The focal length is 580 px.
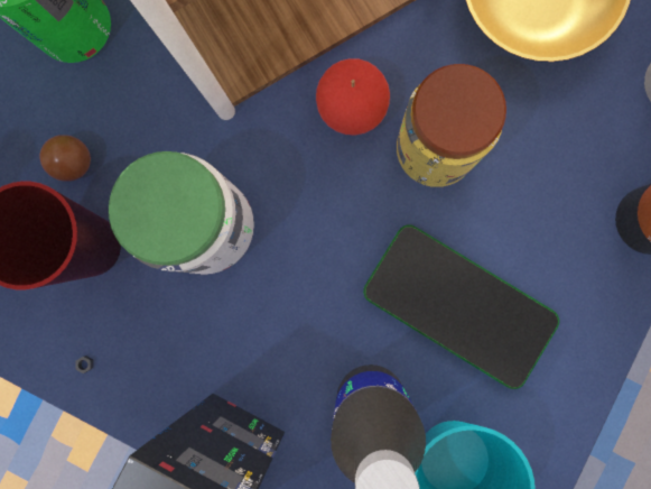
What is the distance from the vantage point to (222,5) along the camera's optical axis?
52.6 cm

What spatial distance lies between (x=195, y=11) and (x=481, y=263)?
0.34 meters

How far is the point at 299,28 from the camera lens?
521 millimetres

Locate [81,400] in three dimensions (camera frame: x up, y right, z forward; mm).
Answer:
(-137, -214, 514)

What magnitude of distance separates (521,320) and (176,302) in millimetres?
300

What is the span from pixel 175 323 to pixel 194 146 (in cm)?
15.9

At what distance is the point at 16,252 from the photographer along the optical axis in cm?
45.9

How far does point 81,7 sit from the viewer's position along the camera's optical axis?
47.8 cm

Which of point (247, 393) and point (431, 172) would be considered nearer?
point (431, 172)

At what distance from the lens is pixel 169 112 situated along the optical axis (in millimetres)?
530

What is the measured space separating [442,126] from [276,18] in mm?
211

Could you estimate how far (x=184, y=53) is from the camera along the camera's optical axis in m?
0.38

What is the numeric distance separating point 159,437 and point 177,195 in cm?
15.9

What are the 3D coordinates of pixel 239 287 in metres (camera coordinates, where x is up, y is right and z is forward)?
(-0.038, -0.076, 0.515)

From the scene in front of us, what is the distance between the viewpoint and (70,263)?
416 millimetres

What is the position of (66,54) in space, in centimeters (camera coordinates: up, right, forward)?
(16.5, -22.5, 51.3)

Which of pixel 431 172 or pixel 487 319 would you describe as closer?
pixel 431 172

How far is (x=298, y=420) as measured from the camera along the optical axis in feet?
1.65

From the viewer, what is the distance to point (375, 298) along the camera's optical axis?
501mm

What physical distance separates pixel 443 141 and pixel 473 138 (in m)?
0.02
